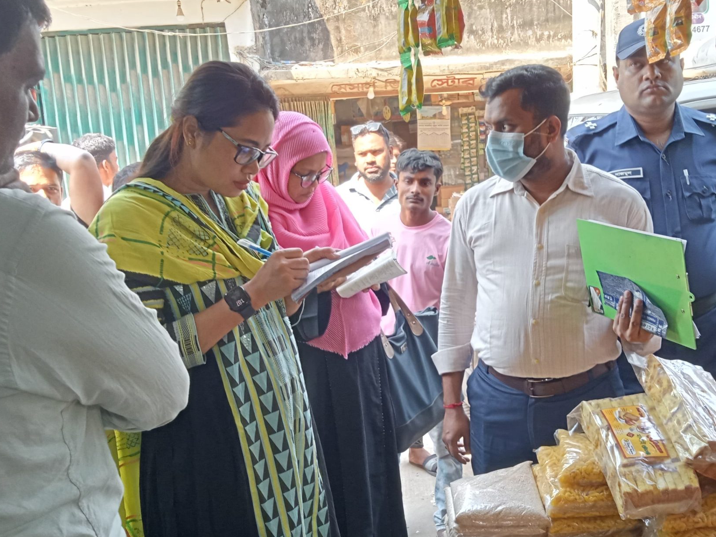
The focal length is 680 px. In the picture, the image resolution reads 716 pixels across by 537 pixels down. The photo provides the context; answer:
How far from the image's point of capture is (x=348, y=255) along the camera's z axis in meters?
2.11

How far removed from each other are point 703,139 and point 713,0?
2.96 metres

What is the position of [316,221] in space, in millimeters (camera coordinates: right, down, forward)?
(-161, -186, 2689)

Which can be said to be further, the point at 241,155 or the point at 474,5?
the point at 474,5

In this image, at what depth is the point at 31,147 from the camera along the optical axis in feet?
11.7

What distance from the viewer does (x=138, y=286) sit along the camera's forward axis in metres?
1.80

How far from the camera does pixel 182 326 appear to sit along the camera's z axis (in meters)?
1.77

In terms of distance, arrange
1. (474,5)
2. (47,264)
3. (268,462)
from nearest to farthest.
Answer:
(47,264), (268,462), (474,5)

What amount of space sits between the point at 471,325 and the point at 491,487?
0.93m

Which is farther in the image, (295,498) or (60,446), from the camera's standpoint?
(295,498)

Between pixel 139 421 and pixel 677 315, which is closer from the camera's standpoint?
pixel 139 421

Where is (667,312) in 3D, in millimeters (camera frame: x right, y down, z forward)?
(702, 100, 1486)

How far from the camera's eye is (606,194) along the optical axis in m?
2.10

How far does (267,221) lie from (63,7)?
267 inches

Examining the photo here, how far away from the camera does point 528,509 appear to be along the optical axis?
140 cm

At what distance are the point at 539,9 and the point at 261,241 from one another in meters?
7.58

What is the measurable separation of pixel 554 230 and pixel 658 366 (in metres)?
0.70

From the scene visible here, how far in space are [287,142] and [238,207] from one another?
0.49 meters

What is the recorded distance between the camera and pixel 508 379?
214 cm

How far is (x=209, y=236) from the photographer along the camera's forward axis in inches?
75.0

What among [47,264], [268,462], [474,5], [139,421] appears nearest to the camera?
[47,264]

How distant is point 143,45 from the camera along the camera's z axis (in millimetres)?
7879

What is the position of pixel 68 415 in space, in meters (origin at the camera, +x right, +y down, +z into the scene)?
(-0.46, 0.24, 1.14)
